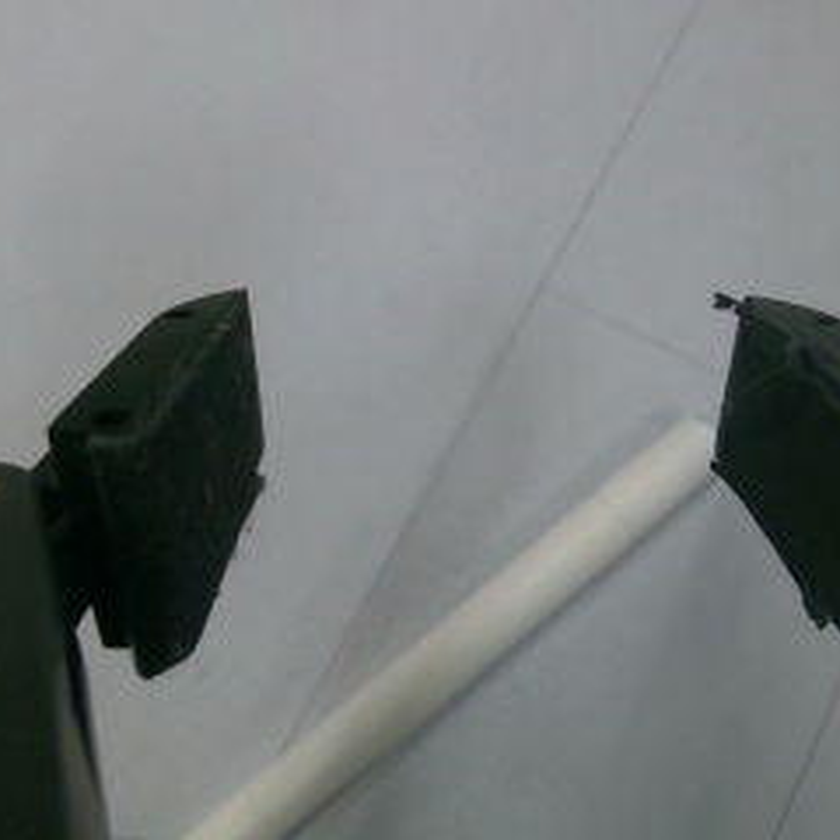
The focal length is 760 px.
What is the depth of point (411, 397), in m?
0.173
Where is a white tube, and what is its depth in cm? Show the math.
Position in the image: (568, 558)
Endpoints: (442, 624), (482, 672)
Apparent size = √((482 - 442)² + (672 - 624)²) = 62 px
True size ≈ 1.3 cm
Distance = focal length · true size / apparent size = 760 · 1.3 / 62 = 15.9 cm
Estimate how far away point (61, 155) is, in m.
0.194
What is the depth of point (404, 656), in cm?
16.1
